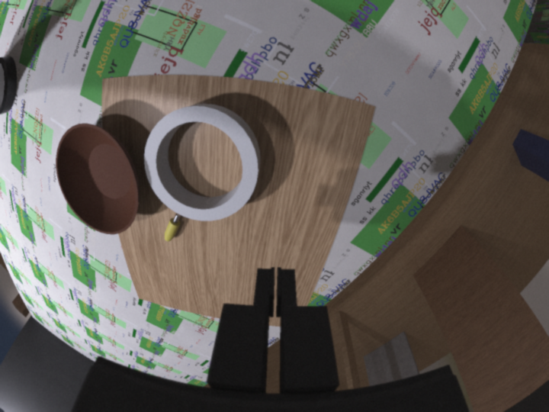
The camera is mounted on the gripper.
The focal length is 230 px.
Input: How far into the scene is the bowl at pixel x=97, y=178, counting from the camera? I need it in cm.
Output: 20.3 cm
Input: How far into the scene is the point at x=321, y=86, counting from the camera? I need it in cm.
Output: 16.6 cm
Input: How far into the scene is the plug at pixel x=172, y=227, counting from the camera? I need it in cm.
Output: 22.1 cm
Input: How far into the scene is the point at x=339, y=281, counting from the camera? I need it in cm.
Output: 26.8 cm
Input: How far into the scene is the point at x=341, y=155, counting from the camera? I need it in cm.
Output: 19.3 cm
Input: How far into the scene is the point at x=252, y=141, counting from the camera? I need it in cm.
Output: 17.1 cm
